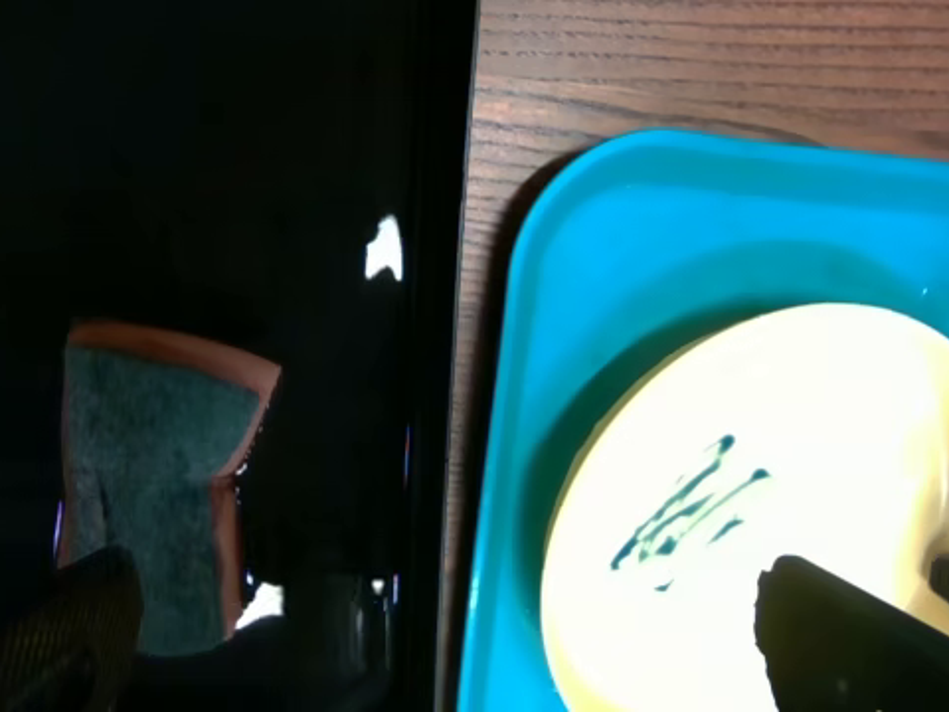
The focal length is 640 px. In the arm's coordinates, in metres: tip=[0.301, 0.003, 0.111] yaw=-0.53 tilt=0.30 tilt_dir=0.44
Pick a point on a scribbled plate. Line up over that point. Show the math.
Scribbled plate: at (805, 455)
Spot straight below the gripper: (385, 388)
Gap right in the picture: about 0.156 m
Gap up in the picture: about -0.030 m
Picture right, in the arm's axes = (cos(yaw), sin(yaw)) = (cos(-0.53), sin(-0.53)) = (0.863, -0.506)
Picture up, in the arm's axes = (-sin(yaw), cos(yaw)) = (0.506, 0.863)
Move = gap right * picture right + gap up * picture up = 0.156 * (0.863, -0.506) + (-0.030) * (0.506, 0.863) = (0.119, -0.105) m
Goal = tip + move = (0.301, 0.003) + (0.119, -0.105) = (0.420, -0.102) m
Length of the move = sqrt(0.119^2 + (-0.105)^2) = 0.159 m
Already lined up (within 0.02 m)? 0.159 >= 0.02, so no
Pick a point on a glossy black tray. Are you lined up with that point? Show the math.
Glossy black tray: at (212, 198)
Spot straight below the gripper: (385, 388)
Gap right in the picture: about -0.050 m
Gap up in the picture: about 0.060 m
Picture right, in the arm's axes = (cos(yaw), sin(yaw)) = (cos(-0.53), sin(-0.53)) = (0.863, -0.506)
Picture up, in the arm's axes = (-sin(yaw), cos(yaw)) = (0.506, 0.863)
Move = gap right * picture right + gap up * picture up = -0.050 * (0.863, -0.506) + 0.060 * (0.506, 0.863) = (-0.013, 0.077) m
Goal = tip + move = (0.301, 0.003) + (-0.013, 0.077) = (0.288, 0.080) m
Length of the move = sqrt((-0.013)^2 + 0.077^2) = 0.078 m
Lined up (within 0.02 m)? 0.078 >= 0.02, so no
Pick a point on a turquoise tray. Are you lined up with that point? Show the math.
Turquoise tray: at (609, 258)
Spot straight below the gripper: (385, 388)
Gap right in the picture: about 0.075 m
Gap up in the picture: about 0.043 m
Picture right, in the arm's axes = (cos(yaw), sin(yaw)) = (cos(-0.53), sin(-0.53)) = (0.863, -0.506)
Picture up, in the arm's axes = (-sin(yaw), cos(yaw)) = (0.506, 0.863)
Move = gap right * picture right + gap up * picture up = 0.075 * (0.863, -0.506) + 0.043 * (0.506, 0.863) = (0.086, -0.001) m
Goal = tip + move = (0.301, 0.003) + (0.086, -0.001) = (0.387, 0.002) m
Length of the move = sqrt(0.086^2 + (-0.001)^2) = 0.086 m
Lined up (within 0.02 m)? 0.086 >= 0.02, so no
